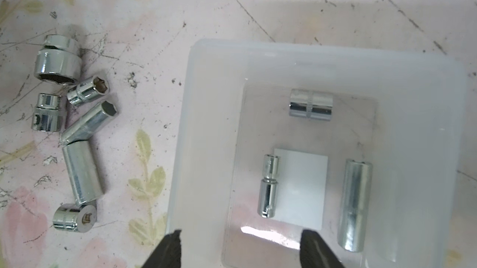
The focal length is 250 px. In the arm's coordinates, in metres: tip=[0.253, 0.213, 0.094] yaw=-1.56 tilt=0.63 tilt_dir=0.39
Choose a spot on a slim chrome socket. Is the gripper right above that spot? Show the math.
Slim chrome socket: at (267, 193)
Spot straight below the gripper: (270, 196)
Gap right in the picture ≈ -0.002 m
Gap up in the picture ≈ 0.002 m
Picture right, in the arm's axes = (cos(yaw), sin(yaw)) = (cos(-1.56), sin(-1.56)) = (0.011, -1.000)
Picture up, in the arm's axes = (-sin(yaw), cos(yaw)) = (1.000, 0.011)
Move = gap right · picture right + gap up · picture up = -0.002 · (0.011, -1.000) + 0.002 · (1.000, 0.011) = (0.002, 0.002) m
Target = tip + move = (0.253, 0.213) + (0.002, 0.002) = (0.255, 0.215) m
Distance to move = √(0.002² + 0.002²) = 0.003 m
Lined up (within 0.02 m)? 0.003 < 0.02, so yes
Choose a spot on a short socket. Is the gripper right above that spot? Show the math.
Short socket: at (92, 88)
Spot straight below the gripper: (270, 196)
Gap right in the picture ≈ -0.143 m
Gap up in the picture ≈ 0.075 m
Picture right, in the arm's axes = (cos(yaw), sin(yaw)) = (cos(-1.56), sin(-1.56)) = (0.011, -1.000)
Picture up, in the arm's axes = (-sin(yaw), cos(yaw)) = (1.000, 0.011)
Move = gap right · picture right + gap up · picture up = -0.143 · (0.011, -1.000) + 0.075 · (1.000, 0.011) = (0.073, 0.144) m
Target = tip + move = (0.253, 0.213) + (0.073, 0.144) = (0.326, 0.357) m
Distance to move = √(0.073² + 0.144²) = 0.161 m
Lined up (within 0.02 m)? 0.161 ≥ 0.02, so no
